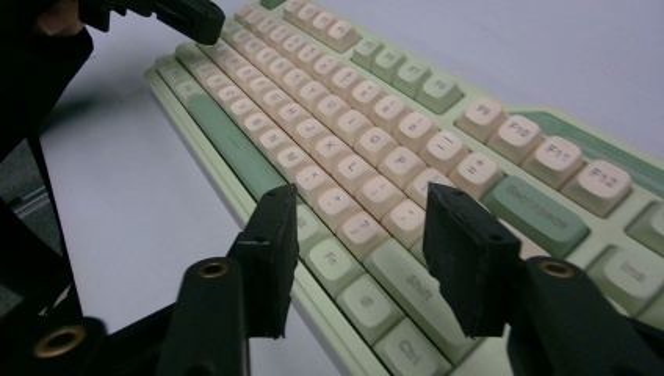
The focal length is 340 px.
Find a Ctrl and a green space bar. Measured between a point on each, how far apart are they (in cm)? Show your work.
Ctrl: at (409, 354), depth ≈ 11.8 cm
Green space bar: at (257, 174), depth ≈ 17.9 cm
Offset across the image ≈ 9.3 cm
Depth offset = 17.9 − 11.8 = 6.1 cm
Straight-line distance = √(offset across the image² + depth offset²) = √(9.3² + 6.1²) = 11.1 cm
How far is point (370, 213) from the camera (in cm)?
15.8
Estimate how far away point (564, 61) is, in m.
0.227
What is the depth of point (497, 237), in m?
0.071
